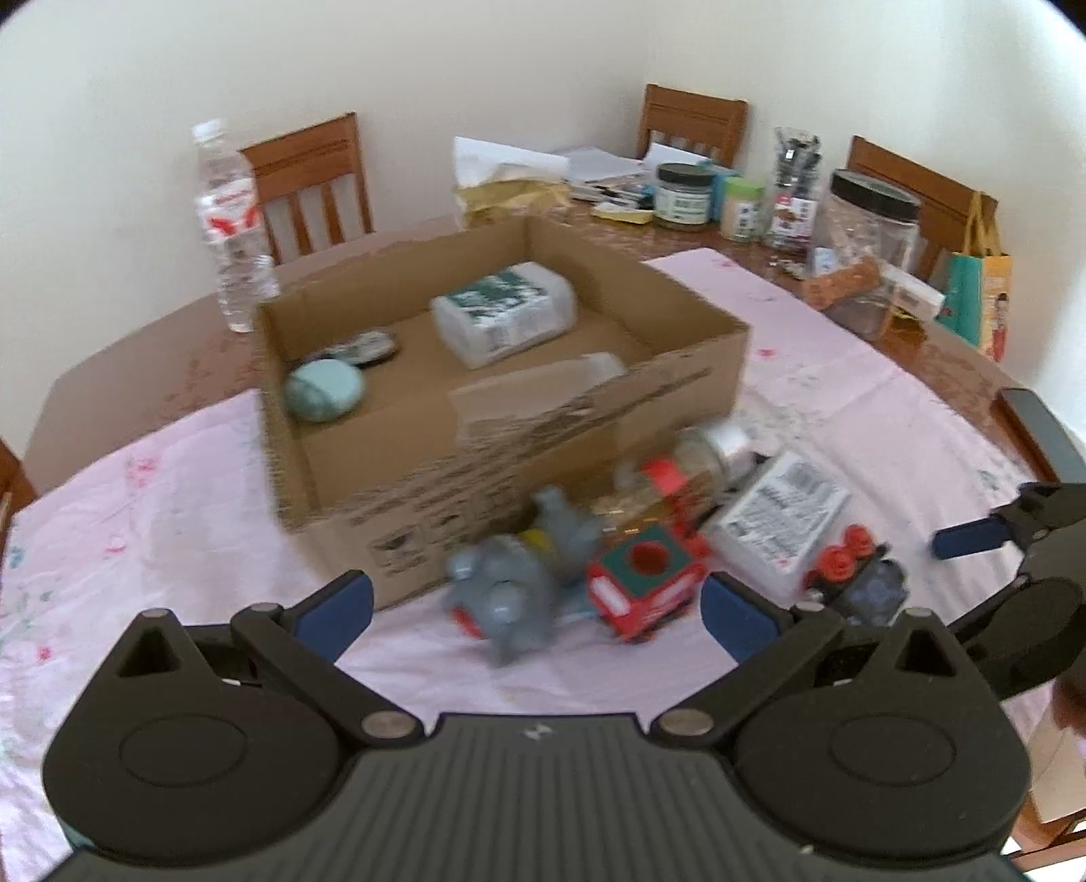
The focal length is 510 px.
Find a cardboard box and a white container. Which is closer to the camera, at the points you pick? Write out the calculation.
Cardboard box: at (379, 491), depth ≈ 18.3 cm
White container: at (526, 304), depth ≈ 32.5 cm
Depths: 18.3 < 32.5
Closer to the camera: cardboard box
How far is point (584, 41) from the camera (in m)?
1.11
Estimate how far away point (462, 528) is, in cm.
22.3
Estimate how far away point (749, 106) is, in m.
1.03
